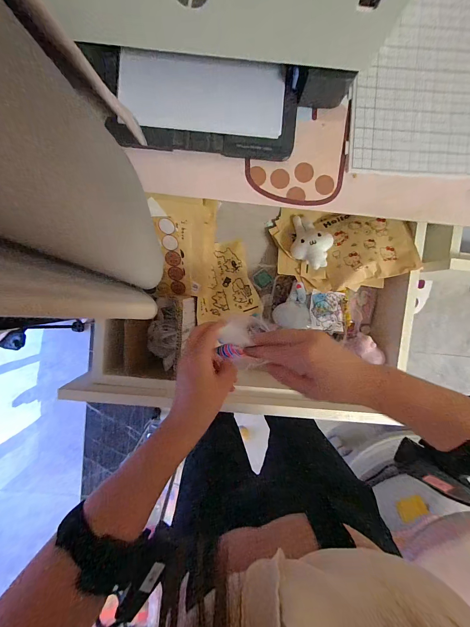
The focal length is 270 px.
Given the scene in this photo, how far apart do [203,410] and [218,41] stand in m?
0.528

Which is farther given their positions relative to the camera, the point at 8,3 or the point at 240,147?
the point at 240,147

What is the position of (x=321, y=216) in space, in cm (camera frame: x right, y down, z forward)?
(16.9, -18.8, 52.4)

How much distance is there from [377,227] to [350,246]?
54 mm

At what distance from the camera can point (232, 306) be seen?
52.0 cm

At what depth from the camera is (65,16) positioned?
0.371 metres

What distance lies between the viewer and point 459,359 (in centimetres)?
124.5

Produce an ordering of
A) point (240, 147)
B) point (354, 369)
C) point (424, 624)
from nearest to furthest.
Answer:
1. point (424, 624)
2. point (354, 369)
3. point (240, 147)

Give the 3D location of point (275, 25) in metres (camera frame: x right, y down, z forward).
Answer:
(0.058, -0.411, 0.385)

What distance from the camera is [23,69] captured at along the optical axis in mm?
167

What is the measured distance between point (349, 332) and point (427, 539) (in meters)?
0.711

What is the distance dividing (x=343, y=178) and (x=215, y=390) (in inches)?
13.34

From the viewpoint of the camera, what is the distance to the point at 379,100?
0.374m

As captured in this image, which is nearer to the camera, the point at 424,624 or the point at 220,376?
the point at 424,624

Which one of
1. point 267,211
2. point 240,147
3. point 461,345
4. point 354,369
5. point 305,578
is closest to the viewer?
point 305,578

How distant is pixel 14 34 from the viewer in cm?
15.9

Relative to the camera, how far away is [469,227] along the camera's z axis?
42.8cm

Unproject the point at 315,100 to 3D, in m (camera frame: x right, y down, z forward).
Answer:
(0.108, -0.287, 0.365)

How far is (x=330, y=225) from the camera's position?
50.1 cm

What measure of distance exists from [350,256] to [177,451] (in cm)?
40.1

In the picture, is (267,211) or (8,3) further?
(267,211)

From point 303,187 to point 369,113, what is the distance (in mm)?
132

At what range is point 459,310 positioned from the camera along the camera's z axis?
1192 millimetres
